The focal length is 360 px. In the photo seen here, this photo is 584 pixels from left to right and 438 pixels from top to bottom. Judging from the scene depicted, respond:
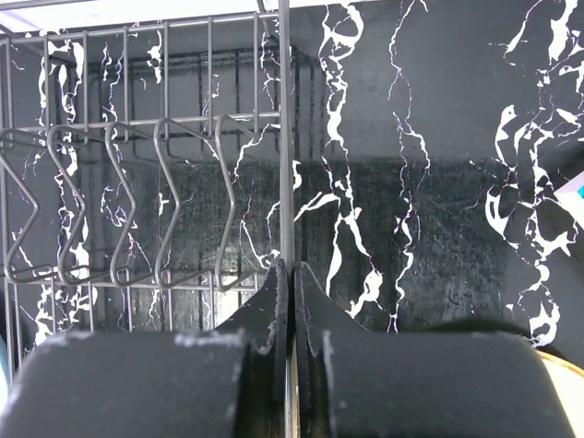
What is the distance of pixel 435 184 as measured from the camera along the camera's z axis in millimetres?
227

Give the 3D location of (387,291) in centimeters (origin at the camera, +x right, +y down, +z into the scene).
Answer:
(6.2, 4.8, 23.5)

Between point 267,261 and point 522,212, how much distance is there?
165 mm

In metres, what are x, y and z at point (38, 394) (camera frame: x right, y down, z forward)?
(-0.022, 0.015, 0.030)

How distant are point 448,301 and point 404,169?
9.0 cm

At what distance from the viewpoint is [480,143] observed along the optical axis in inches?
8.71

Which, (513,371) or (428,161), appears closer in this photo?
(513,371)

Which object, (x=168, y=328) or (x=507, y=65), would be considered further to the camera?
(x=168, y=328)

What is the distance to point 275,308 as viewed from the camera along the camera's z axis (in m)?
0.09

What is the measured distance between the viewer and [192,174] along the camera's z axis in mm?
259

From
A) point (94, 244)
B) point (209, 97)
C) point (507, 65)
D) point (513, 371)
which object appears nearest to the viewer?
point (513, 371)

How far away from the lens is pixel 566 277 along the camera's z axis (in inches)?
8.44

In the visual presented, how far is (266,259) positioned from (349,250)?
0.06 m

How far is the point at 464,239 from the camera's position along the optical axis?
8.86 inches

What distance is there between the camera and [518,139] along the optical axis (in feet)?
0.71

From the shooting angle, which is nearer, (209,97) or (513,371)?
(513,371)

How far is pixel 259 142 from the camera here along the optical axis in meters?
0.25

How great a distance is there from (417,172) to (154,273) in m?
0.20

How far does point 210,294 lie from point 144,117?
0.14 m

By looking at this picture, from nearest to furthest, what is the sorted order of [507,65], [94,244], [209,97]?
[507,65] → [209,97] → [94,244]

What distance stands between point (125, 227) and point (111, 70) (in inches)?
4.59

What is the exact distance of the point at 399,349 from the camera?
0.03 metres

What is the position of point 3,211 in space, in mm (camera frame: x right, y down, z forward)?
(-231, -6, 288)
